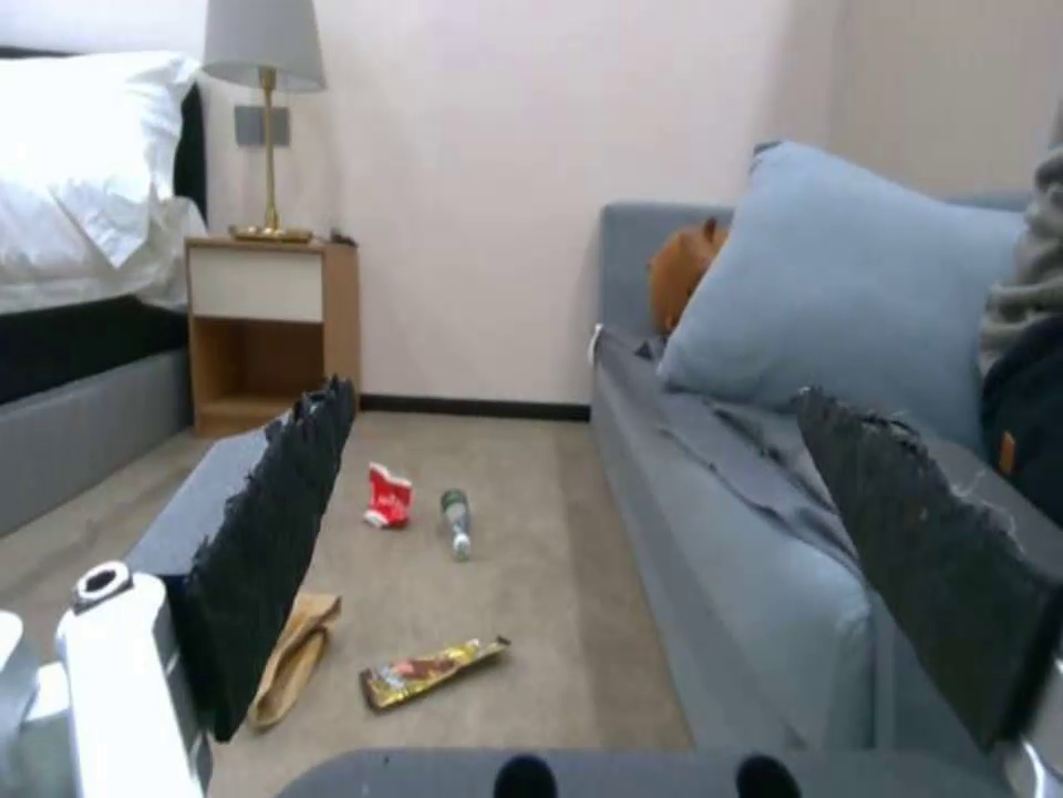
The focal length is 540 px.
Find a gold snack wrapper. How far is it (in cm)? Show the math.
Position in the image: (389, 685)
Edges: (364, 692), (501, 653)
Apparent span = √((501 - 364)² + (692 - 653)²) = 142 px
Physical span ≈ 21.0 cm
Depth = focal length × physical span / apparent span = 540 × 21.0 / 142 = 79.9 cm
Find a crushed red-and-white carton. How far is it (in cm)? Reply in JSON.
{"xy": [389, 491], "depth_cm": 119.1}
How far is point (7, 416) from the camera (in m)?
1.040
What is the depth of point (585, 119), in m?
1.804
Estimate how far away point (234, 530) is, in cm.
7.7
